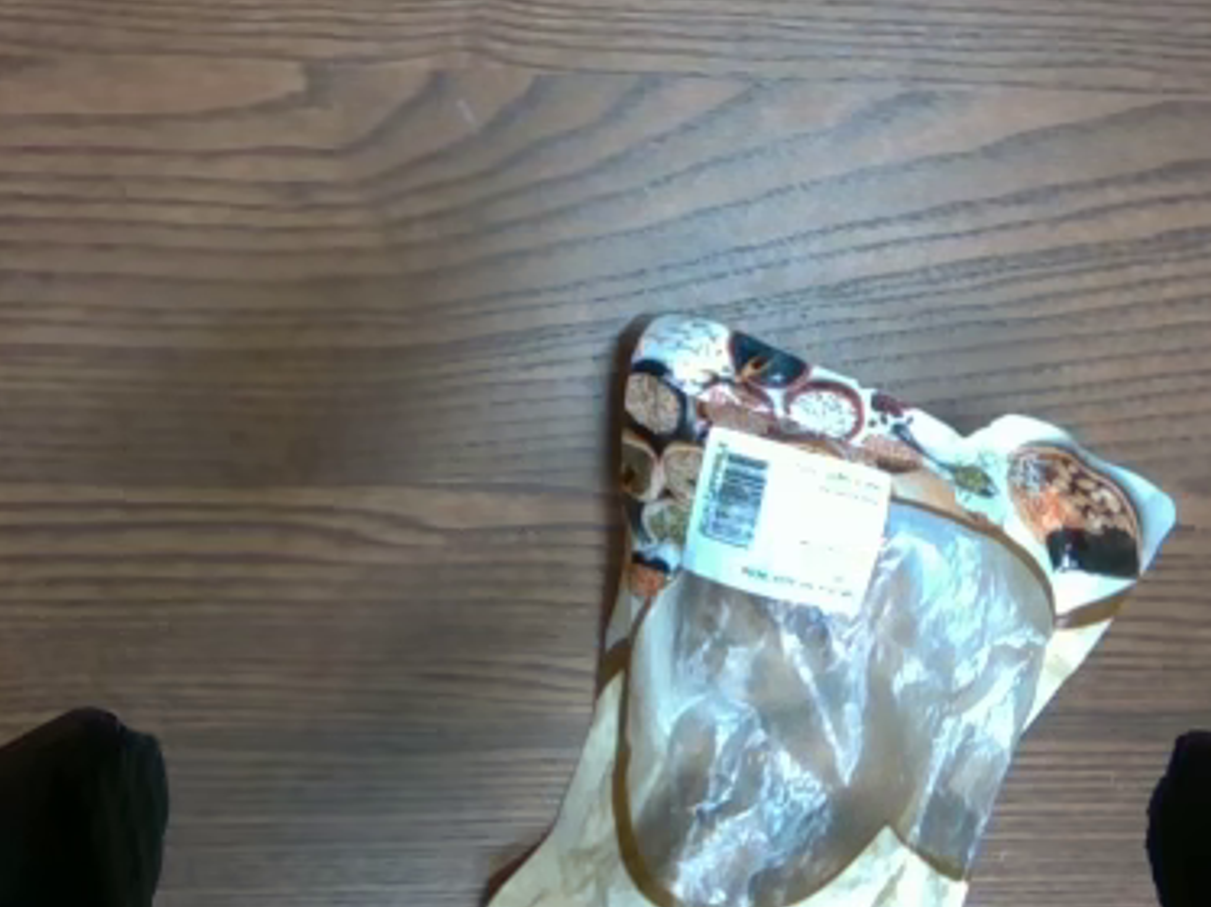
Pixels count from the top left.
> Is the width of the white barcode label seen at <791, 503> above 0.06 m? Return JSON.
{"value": false}
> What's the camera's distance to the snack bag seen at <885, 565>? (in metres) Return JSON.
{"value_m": 0.271}
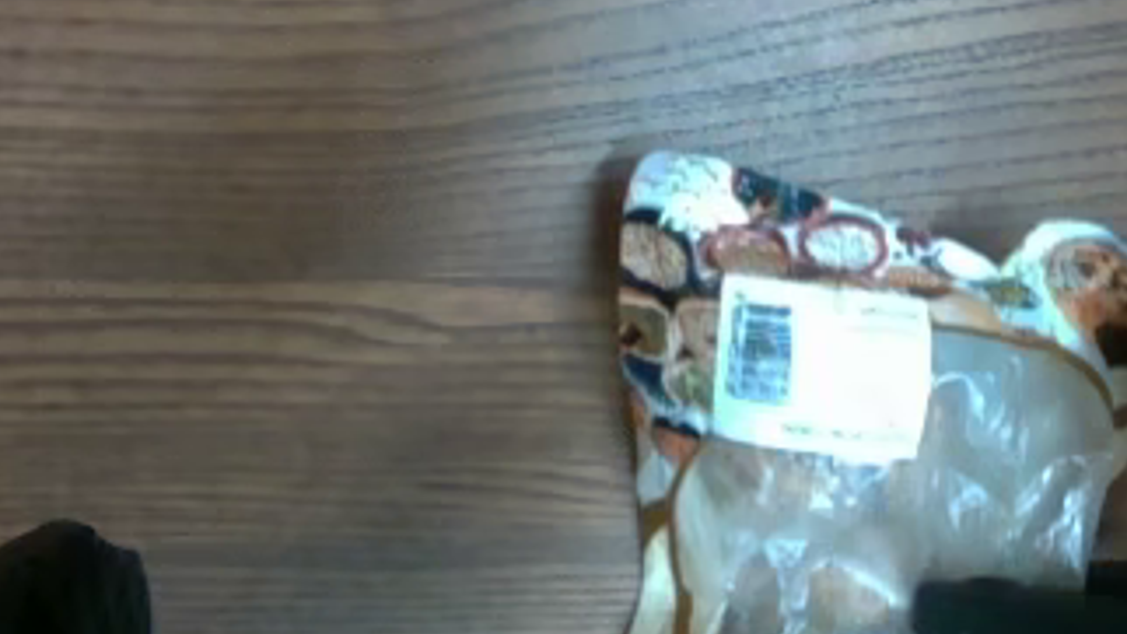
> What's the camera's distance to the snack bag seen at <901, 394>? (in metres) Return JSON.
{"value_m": 0.269}
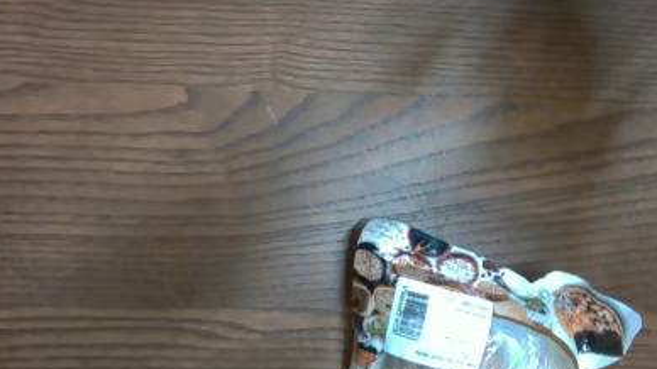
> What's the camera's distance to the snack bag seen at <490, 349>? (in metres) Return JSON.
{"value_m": 0.272}
